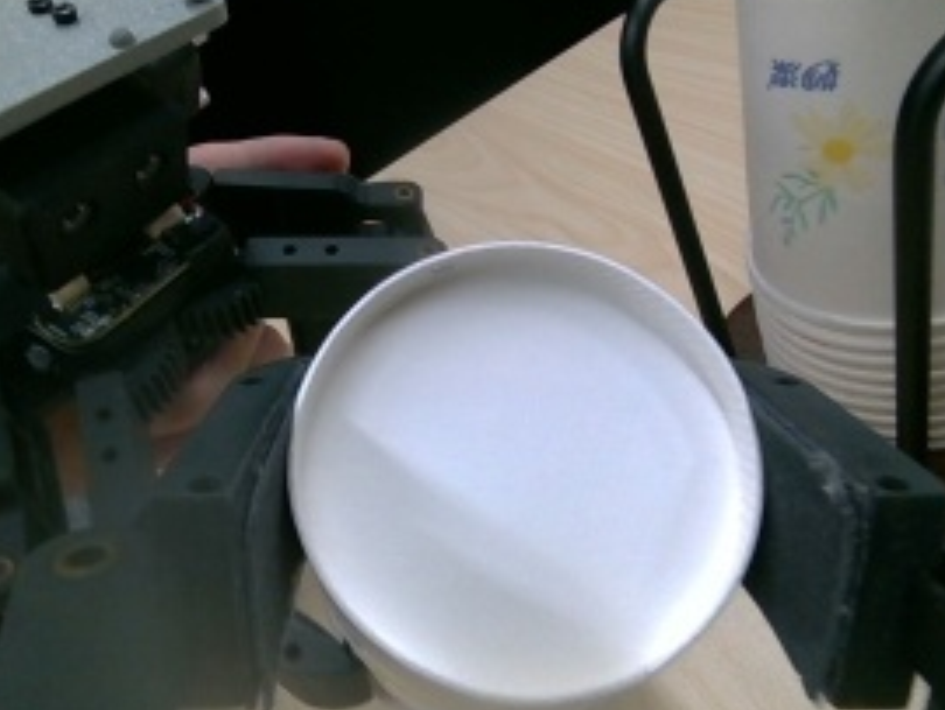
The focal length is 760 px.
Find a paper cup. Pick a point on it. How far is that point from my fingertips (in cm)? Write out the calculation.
Where the fingertips would meet: pixel (503, 410), depth: about 11.2 cm
Paper cup: pixel (530, 484), depth: about 8.2 cm
Forward = object depth - fingertip depth = 8.2 - 11.2 = -3.0 cm
Right of the fingertips: about 0.1 cm
Down from the fingertips: about 0.6 cm
Straight-line distance = sqrt(forward^2 + right^2 + down^2) = sqrt((-3.0)^2 + 0.1^2 + 0.6^2) = 3.1 cm
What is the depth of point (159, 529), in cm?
6.9
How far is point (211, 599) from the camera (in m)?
0.070
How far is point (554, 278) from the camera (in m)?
0.090
